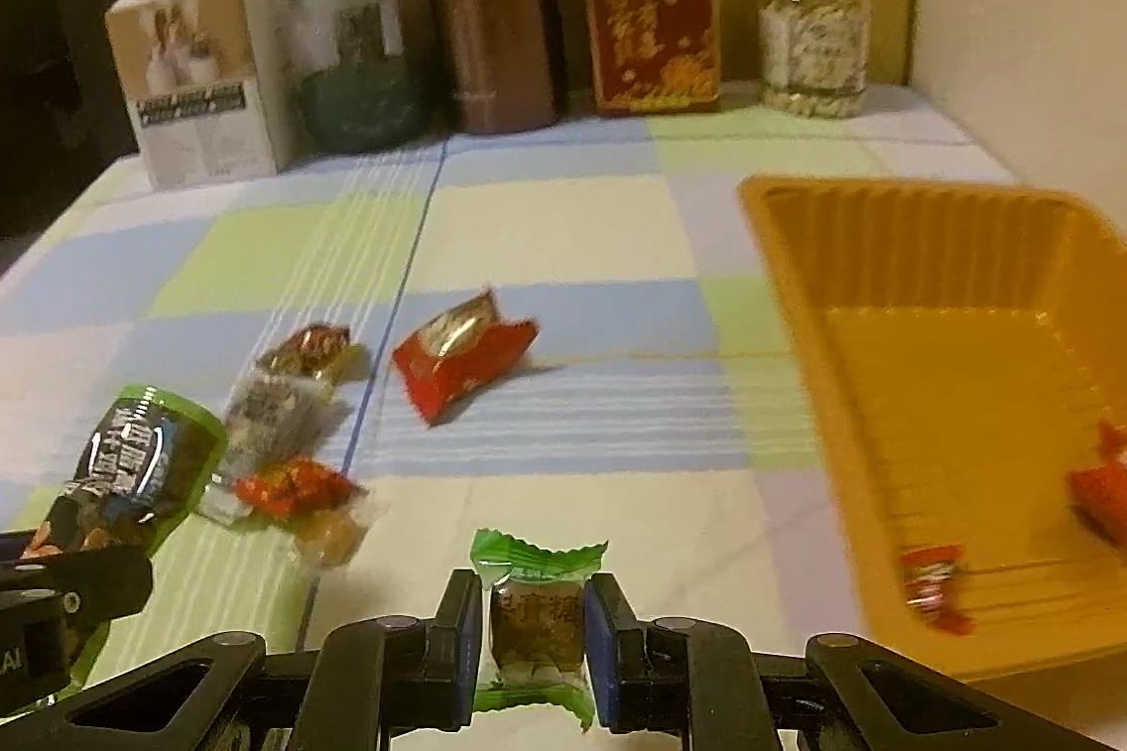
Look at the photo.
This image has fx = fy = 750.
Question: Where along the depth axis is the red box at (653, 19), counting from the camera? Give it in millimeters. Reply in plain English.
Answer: In camera coordinates, the red box at (653, 19) has a depth of 540 mm.

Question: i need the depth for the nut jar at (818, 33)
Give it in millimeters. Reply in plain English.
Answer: The estimated depth of the nut jar at (818, 33) from the camera is 527 mm.

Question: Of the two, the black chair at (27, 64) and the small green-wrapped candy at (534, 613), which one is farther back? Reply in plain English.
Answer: Given the black chair at (27, 64) and the small green-wrapped candy at (534, 613), the farther one from the lens is the black chair.

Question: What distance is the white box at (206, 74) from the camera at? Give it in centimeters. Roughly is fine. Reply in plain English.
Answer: Seen from the camera, the white box at (206, 74) lies at a depth of 53 cm.

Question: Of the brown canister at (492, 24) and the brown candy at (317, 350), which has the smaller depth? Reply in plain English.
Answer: From the camera's viewpoint, the closer of the brown canister at (492, 24) and the brown candy at (317, 350) is the brown candy.

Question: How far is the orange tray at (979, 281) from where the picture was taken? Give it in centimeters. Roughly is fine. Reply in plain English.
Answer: In camera coordinates, the orange tray at (979, 281) has a depth of 35 cm.

